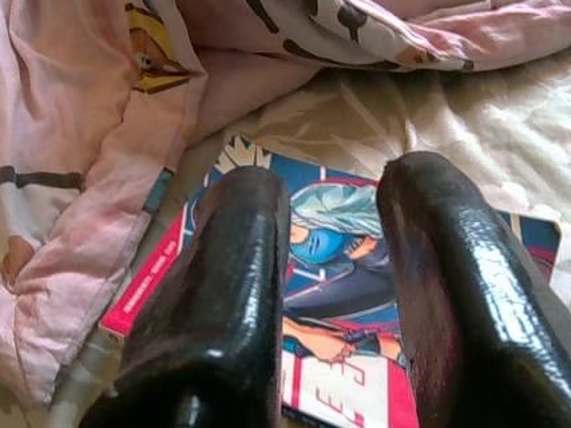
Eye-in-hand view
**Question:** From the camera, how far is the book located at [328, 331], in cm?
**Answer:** 26.8 cm.

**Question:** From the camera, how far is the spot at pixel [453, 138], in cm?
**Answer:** 36.3 cm.

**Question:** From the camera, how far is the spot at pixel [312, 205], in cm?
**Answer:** 32.3 cm.

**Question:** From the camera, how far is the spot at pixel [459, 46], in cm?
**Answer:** 37.5 cm.

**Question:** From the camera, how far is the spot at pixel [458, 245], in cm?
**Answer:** 6.8 cm.

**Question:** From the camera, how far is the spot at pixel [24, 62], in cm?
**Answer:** 37.4 cm.

